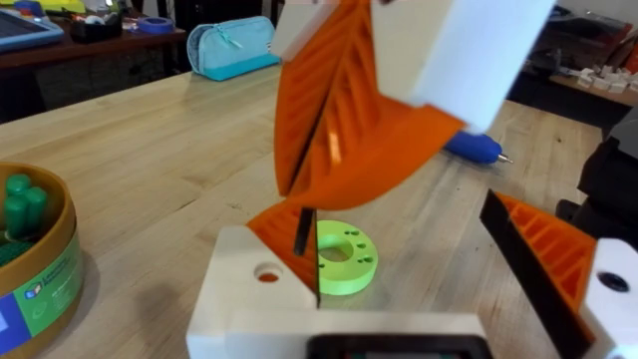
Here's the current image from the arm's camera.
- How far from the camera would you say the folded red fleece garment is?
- No folded red fleece garment in view
